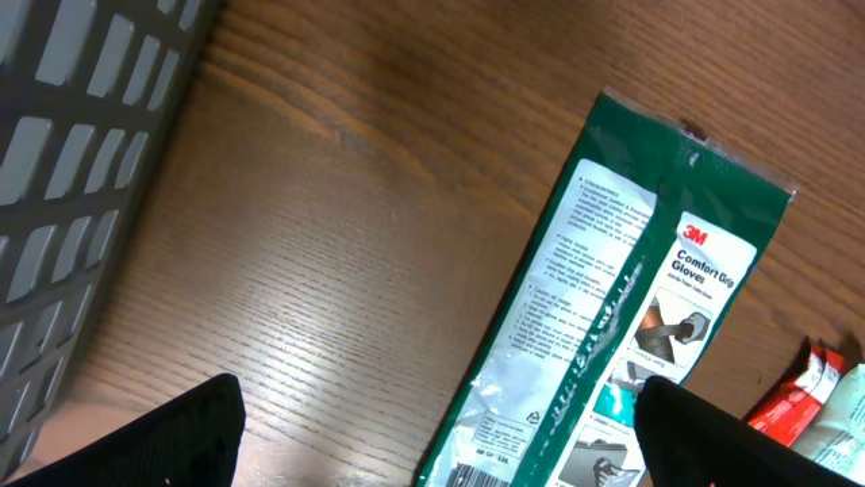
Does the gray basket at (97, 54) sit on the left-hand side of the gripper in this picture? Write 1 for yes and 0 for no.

1

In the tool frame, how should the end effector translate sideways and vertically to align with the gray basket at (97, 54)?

10.4 centimeters left, 6.6 centimeters up

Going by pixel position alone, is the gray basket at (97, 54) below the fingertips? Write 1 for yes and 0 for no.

0

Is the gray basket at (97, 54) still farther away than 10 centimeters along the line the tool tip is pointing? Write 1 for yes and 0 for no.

0

